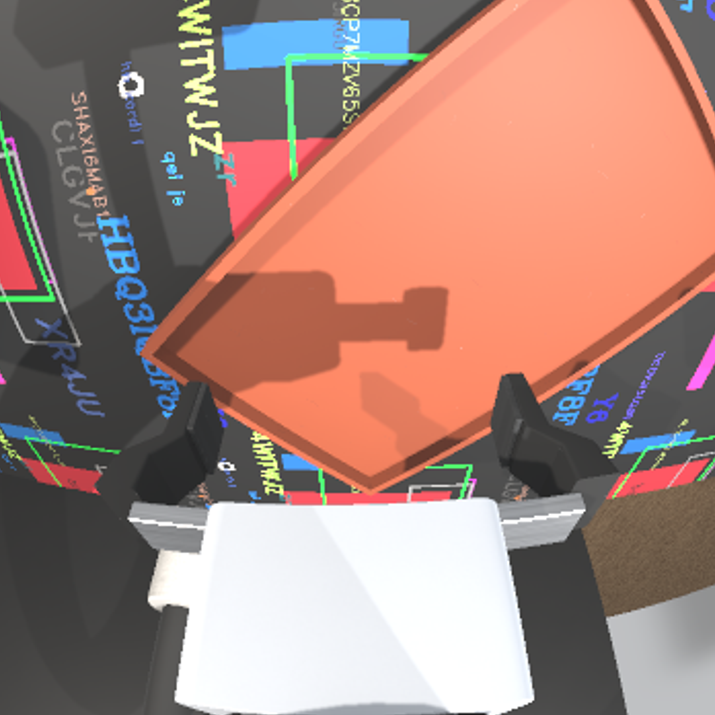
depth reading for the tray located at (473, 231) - 6.5 inches
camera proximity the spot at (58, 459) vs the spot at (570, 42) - the spot at (570, 42)
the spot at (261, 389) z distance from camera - 8.8 inches
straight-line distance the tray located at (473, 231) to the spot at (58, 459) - 12.5 inches
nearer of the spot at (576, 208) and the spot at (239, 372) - the spot at (576, 208)
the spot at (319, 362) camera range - 8.3 inches
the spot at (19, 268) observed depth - 7.1 inches
